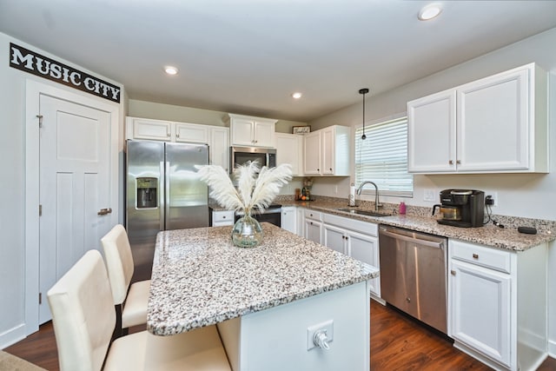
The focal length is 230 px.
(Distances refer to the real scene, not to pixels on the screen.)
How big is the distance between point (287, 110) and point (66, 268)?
3.45 meters

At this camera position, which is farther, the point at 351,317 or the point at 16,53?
the point at 16,53

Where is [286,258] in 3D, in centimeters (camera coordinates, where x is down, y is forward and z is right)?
(39, 124, 4)

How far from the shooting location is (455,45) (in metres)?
1.96

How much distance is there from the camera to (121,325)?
1.27 m

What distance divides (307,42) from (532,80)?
1.61 metres

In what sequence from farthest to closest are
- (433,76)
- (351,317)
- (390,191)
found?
1. (390,191)
2. (433,76)
3. (351,317)

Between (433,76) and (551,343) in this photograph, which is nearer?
(551,343)

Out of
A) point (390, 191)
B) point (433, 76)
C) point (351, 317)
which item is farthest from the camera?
point (390, 191)

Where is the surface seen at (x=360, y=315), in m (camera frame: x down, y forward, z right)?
(0.59, 1.04, 0.37)

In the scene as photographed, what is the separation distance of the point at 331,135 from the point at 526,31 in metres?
2.12

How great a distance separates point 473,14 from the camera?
1.58m

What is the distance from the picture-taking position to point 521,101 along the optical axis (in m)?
1.63

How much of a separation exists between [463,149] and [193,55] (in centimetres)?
253

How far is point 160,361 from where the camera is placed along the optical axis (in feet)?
2.97

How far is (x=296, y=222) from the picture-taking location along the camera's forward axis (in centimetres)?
377

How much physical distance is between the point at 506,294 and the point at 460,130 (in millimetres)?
1265

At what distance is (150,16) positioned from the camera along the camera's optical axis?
64.2 inches

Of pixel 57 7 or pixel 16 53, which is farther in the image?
pixel 16 53

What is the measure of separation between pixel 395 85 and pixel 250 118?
205cm

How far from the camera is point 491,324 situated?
5.15 ft

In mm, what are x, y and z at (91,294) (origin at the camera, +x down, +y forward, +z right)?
(420, 889, -716)

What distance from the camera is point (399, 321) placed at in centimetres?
216
